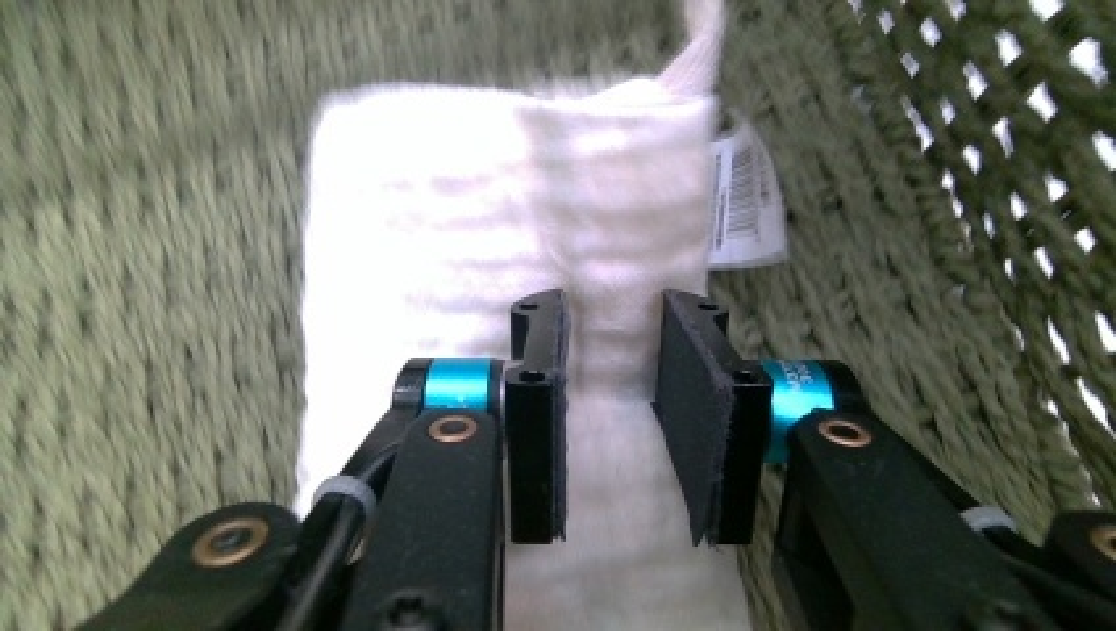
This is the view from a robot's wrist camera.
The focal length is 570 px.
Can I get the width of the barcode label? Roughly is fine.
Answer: 14 mm.
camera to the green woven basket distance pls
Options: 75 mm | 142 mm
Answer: 142 mm
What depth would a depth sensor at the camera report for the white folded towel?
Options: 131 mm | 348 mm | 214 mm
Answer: 131 mm
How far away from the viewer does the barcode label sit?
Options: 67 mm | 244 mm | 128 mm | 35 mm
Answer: 128 mm
